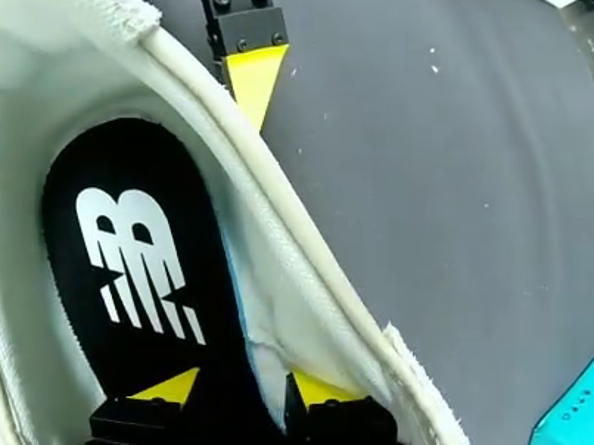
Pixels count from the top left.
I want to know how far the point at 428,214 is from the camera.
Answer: Roughly 15.1cm from the viewpoint.
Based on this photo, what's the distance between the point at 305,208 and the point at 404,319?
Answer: Estimated: 7.4cm.
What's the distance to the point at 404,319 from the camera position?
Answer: It's roughly 14.5cm from the lens.
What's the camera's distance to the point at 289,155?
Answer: About 13.7cm.
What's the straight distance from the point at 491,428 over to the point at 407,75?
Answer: I get 24.1cm.
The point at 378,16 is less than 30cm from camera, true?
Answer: yes
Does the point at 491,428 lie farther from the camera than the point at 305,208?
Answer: yes
